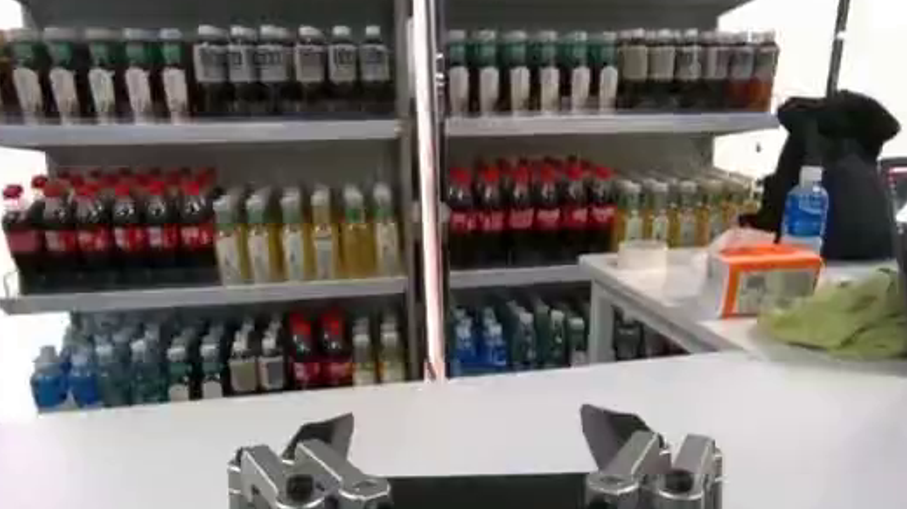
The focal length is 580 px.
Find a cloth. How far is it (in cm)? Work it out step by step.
Position in the image: (852, 319)
Edge pixels: (825, 284), (842, 355)
Span in the image = √((842 - 825)² + (355 - 284)²) = 73 px
Physical span ≈ 9.5 cm
Distance from the camera = focal length × physical span / span in the image = 580 × 9.5 / 73 = 75.5 cm
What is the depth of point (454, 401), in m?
0.597
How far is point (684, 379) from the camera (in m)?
0.643
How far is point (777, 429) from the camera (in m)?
0.530
